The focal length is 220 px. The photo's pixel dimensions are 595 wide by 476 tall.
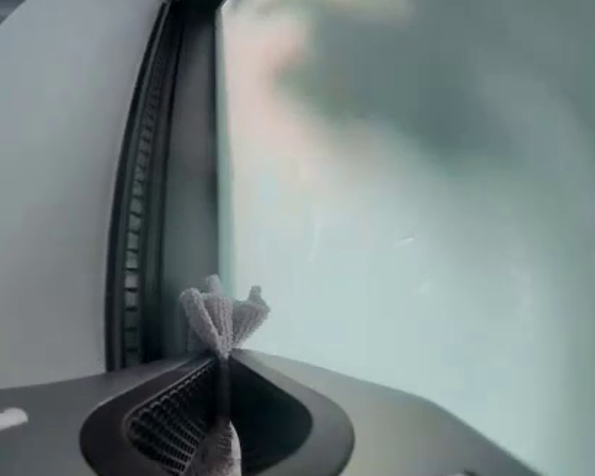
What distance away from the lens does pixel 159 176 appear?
160 millimetres

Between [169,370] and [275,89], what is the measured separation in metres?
0.220

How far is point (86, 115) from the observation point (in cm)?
18.1

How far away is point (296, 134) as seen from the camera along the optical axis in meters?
0.163

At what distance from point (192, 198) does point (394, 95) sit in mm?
175

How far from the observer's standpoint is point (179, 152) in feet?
0.595

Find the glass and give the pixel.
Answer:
(450,168)

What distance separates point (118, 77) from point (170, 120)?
0.653 ft

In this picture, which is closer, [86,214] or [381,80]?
[381,80]

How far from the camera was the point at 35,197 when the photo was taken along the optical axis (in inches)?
4.96

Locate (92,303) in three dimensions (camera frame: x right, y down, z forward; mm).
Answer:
(-210, 70, 158)

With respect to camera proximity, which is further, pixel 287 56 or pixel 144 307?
pixel 287 56

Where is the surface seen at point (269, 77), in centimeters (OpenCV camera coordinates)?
(-1.8, -15.1, 18.4)

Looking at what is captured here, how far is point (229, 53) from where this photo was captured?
24.0 centimetres

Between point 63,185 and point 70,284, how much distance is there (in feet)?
0.383

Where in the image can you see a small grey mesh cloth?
[224,312]

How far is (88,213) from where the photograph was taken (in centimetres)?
17.1

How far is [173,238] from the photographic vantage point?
162mm

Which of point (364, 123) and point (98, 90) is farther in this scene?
point (98, 90)
